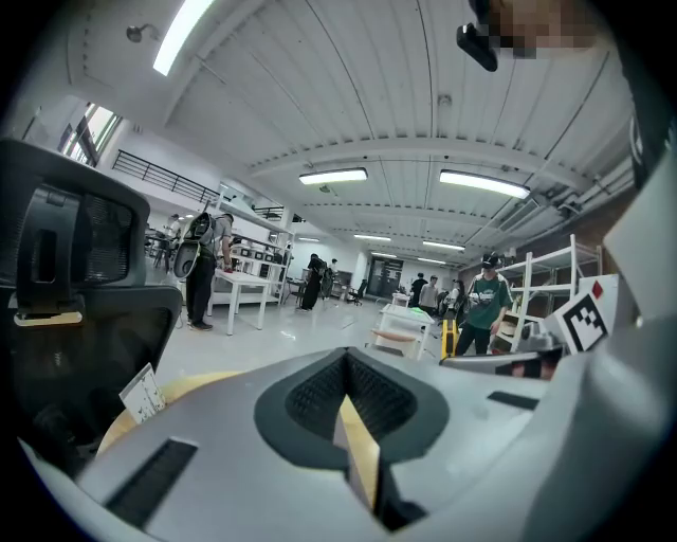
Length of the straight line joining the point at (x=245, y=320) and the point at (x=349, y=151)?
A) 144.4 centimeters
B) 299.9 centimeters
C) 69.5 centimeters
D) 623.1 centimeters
B
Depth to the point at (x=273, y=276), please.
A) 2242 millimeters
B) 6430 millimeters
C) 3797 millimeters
C
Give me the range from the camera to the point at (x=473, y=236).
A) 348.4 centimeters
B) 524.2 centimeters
A
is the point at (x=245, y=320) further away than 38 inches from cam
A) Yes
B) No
A
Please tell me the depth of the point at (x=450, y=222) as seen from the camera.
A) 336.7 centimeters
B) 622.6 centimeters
A
